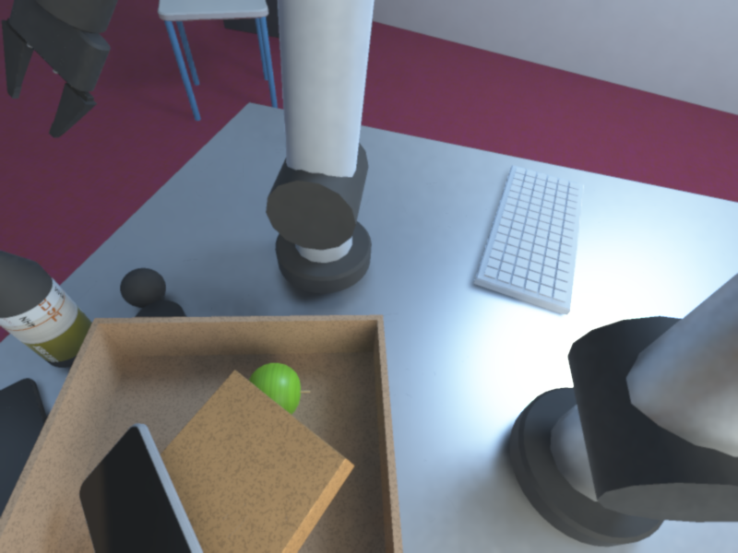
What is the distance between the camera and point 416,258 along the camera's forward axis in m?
0.581

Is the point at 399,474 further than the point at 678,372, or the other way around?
the point at 399,474

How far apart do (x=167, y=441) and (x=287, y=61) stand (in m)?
0.385

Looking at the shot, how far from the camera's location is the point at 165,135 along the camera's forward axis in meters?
1.829

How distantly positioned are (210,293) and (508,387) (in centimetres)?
39.6

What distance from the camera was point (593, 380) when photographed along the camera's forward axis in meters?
0.307

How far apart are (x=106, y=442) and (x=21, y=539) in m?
0.099

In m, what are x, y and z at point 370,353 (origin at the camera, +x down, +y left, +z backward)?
(0.094, -0.002, -0.474)

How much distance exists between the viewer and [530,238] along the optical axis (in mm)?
597

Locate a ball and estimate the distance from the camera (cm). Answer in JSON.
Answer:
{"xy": [142, 287], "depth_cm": 46.9}

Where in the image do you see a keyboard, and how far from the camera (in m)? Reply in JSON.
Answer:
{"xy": [534, 241], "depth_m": 0.598}

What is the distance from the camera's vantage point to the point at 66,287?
516mm

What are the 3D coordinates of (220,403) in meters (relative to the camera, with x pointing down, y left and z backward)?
(0.112, 0.130, -0.343)

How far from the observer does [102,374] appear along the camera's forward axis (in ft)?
1.333

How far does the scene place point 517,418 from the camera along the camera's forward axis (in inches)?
16.47

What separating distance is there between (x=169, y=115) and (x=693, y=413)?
7.405ft

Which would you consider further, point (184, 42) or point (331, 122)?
point (184, 42)

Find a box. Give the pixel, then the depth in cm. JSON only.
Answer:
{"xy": [251, 473], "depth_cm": 30.5}

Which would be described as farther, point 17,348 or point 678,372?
point 17,348

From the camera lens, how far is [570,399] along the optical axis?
41.6 centimetres
